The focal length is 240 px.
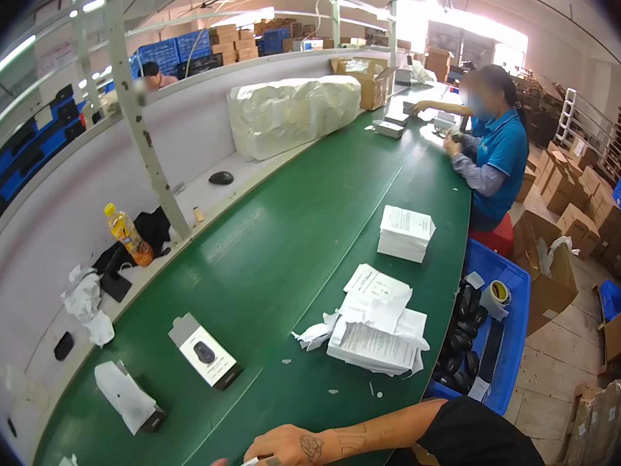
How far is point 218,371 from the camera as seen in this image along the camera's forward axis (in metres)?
0.354

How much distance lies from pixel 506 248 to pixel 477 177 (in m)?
0.555

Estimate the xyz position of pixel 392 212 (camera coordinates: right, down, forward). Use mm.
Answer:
(205, -52, 571)

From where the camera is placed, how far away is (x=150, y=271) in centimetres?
55.5

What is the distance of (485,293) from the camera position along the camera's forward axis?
78.3 centimetres

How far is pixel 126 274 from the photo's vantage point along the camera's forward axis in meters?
0.558

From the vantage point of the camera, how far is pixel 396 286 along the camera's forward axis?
1.639ft

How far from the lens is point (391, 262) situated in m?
0.564

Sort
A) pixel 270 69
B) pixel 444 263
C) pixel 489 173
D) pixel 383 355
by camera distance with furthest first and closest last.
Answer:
pixel 270 69
pixel 489 173
pixel 444 263
pixel 383 355

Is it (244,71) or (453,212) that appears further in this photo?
(244,71)

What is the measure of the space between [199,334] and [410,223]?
53.2cm

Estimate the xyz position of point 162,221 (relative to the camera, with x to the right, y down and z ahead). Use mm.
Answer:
(-485, -43, 675)

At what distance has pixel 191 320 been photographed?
425mm

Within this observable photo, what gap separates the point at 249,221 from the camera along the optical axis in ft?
2.251

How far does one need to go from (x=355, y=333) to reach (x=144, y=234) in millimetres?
645

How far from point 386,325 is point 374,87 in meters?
1.468

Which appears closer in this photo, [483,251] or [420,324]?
[420,324]

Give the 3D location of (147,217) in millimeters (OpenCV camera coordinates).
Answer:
(-547, -58, 666)

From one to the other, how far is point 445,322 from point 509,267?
696mm

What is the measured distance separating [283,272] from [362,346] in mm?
275

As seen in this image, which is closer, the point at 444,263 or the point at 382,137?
the point at 444,263

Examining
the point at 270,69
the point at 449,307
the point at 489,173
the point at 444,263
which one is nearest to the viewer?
the point at 449,307

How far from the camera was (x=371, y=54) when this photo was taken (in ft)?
5.068
